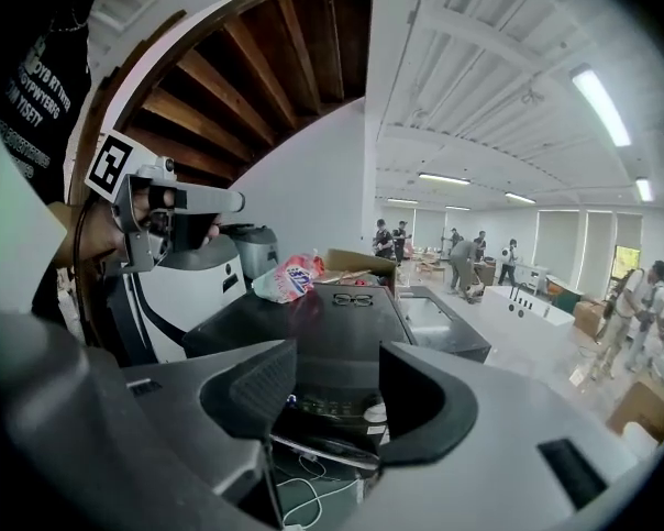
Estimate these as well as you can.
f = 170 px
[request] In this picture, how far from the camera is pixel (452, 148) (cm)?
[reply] Roughly 196.2 cm from the viewpoint.
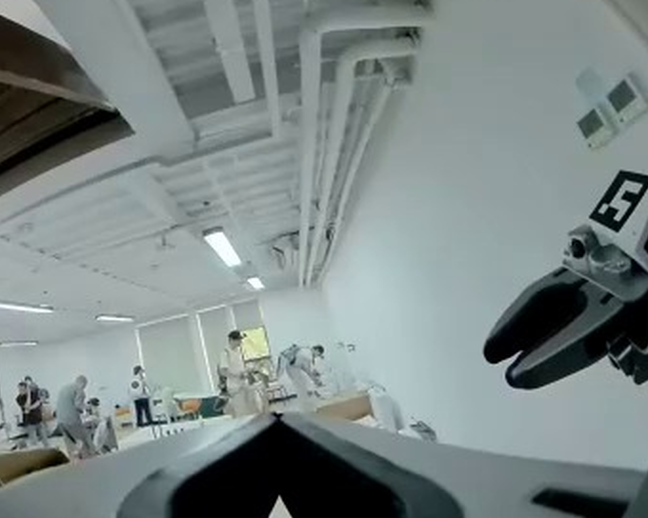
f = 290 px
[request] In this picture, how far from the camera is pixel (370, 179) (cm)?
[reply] Roughly 229.5 cm from the viewpoint.
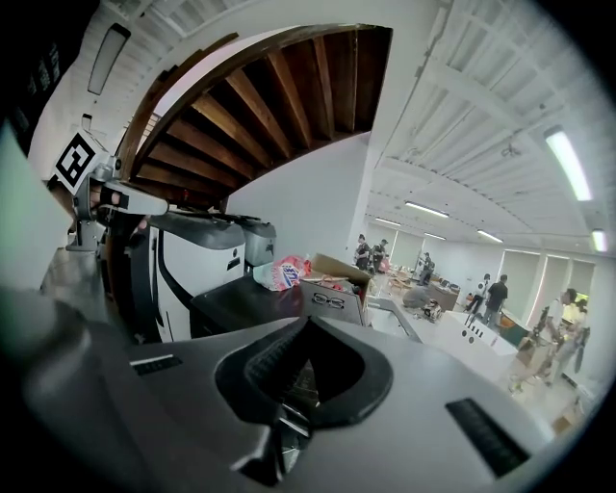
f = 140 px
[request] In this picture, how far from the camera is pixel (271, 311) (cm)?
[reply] Roughly 48.6 cm from the viewpoint.
